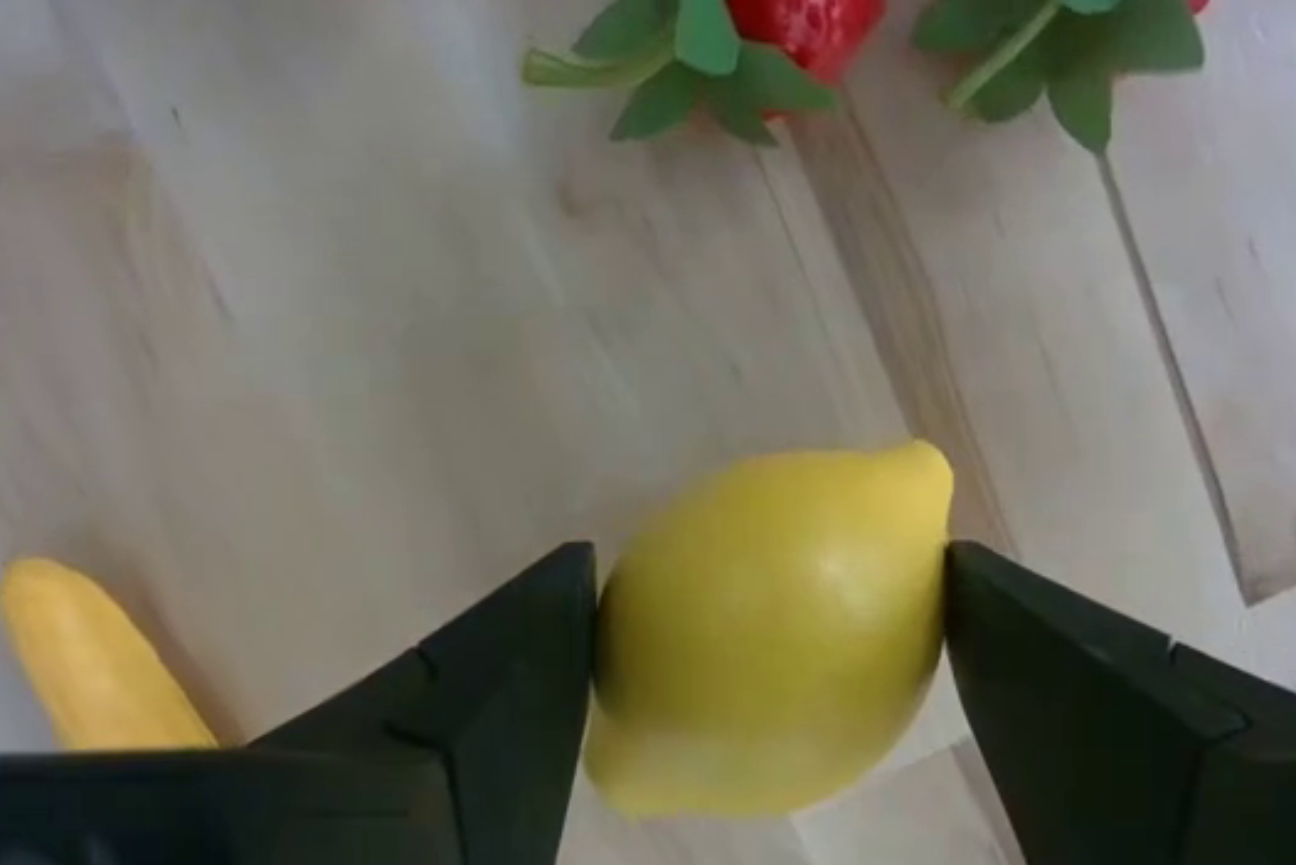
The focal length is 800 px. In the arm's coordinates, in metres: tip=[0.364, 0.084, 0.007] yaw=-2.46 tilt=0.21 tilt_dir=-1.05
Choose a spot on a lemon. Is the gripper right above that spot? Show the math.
Lemon: pixel (769, 627)
Going straight down, the gripper lands at: (792, 578)
Offset right in the picture ≈ -0.004 m
Offset up in the picture ≈ 0.000 m
Picture right, in the arm's axes = (cos(yaw), sin(yaw)) = (cos(-2.46), sin(-2.46)) = (-0.777, -0.630)
Picture up, in the arm's axes = (-sin(yaw), cos(yaw)) = (0.630, -0.777)
Move = offset right × picture right + offset up × picture up = -0.004 × (-0.777, -0.630) + 0.000 × (0.630, -0.777) = (0.003, 0.003) m
Target = tip + move = (0.364, 0.084) + (0.003, 0.003) = (0.367, 0.087) m
Distance to move = √(0.003² + 0.003²) = 0.004 m
Lined up (within 0.02 m)? 0.004 < 0.02, so yes
